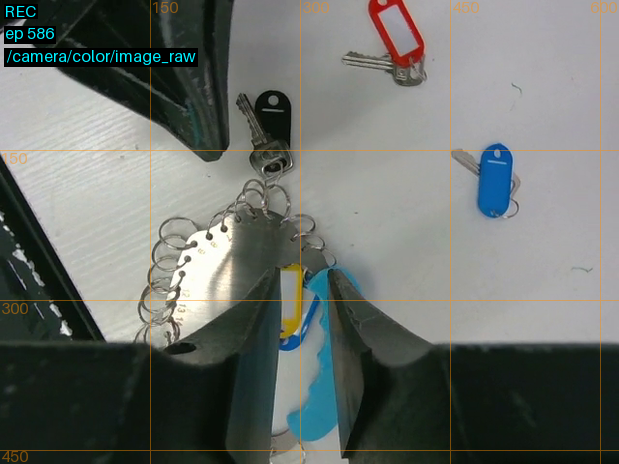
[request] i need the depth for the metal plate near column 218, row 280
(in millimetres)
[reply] approximately 230 millimetres
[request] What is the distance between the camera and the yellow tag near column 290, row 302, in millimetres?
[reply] approximately 234 millimetres
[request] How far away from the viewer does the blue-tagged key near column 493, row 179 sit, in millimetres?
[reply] approximately 245 millimetres
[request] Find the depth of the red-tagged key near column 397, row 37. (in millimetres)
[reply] approximately 231 millimetres
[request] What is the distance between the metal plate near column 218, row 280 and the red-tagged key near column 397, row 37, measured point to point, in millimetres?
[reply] approximately 185 millimetres
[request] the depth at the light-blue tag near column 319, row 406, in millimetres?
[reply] approximately 241 millimetres
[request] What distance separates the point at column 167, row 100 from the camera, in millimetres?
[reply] approximately 153 millimetres
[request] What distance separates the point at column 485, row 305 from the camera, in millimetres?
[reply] approximately 258 millimetres
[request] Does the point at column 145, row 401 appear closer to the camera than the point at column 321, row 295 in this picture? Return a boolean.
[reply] true
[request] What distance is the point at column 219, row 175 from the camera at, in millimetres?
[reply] approximately 225 millimetres
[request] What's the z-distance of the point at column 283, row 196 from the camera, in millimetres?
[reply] approximately 232 millimetres
